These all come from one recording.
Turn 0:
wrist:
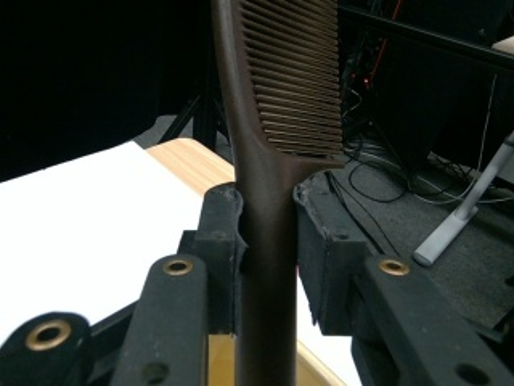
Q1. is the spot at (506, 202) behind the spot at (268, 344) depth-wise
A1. Yes.

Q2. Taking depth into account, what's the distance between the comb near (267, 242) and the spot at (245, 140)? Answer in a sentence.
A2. Taking depth into account, the comb near (267, 242) and the spot at (245, 140) are 2.9 cm apart.

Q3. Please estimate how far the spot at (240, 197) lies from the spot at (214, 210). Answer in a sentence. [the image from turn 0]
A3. The distance of the spot at (240, 197) from the spot at (214, 210) is about 1.2 cm.

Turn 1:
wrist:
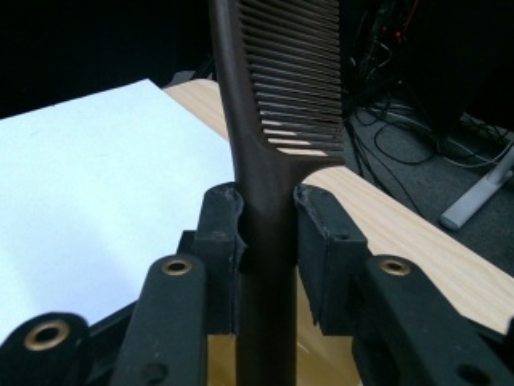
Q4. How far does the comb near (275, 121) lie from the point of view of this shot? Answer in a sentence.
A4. From the lens, the comb near (275, 121) is about 10.7 cm away.

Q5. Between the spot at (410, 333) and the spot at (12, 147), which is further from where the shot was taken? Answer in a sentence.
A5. Measured from the camera, the farther of the spot at (12, 147) and the spot at (410, 333) is the spot at (12, 147).

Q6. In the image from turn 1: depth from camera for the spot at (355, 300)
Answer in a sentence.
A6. By my estimate, the spot at (355, 300) is 7.4 cm from the camera.

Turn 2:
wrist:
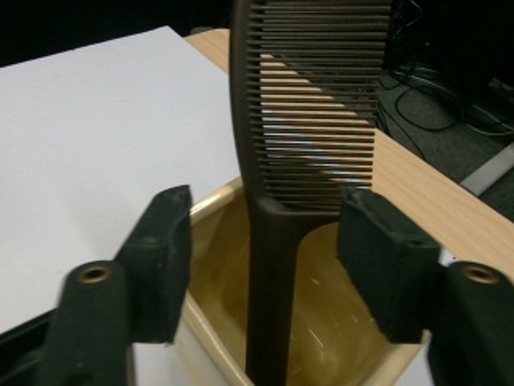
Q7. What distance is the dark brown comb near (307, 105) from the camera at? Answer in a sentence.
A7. The range from the camera to the dark brown comb near (307, 105) is 10.5 cm.

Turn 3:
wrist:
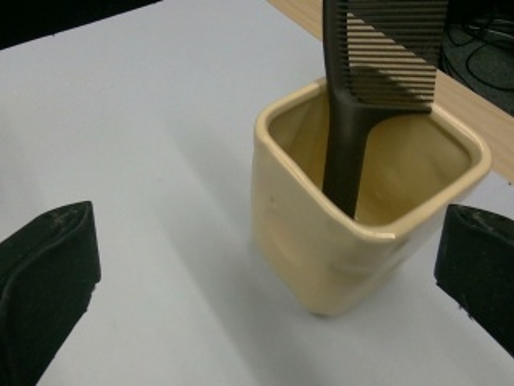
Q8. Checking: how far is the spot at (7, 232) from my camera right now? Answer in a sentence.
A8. The scene depth at the spot at (7, 232) is 24.4 cm.

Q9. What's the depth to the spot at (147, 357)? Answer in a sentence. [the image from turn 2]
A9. The spot at (147, 357) sits 19.0 cm from the camera.

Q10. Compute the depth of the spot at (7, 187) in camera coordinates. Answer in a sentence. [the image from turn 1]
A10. Measured from the camera, the spot at (7, 187) is 28.5 cm away.

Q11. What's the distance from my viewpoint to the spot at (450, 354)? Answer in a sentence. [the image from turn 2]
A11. The distance from the camera to the spot at (450, 354) is 6.5 cm.

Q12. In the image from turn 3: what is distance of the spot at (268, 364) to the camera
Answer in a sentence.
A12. The spot at (268, 364) appears at a camera distance of 20.1 cm.

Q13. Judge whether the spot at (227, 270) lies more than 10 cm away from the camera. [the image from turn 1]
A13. No.

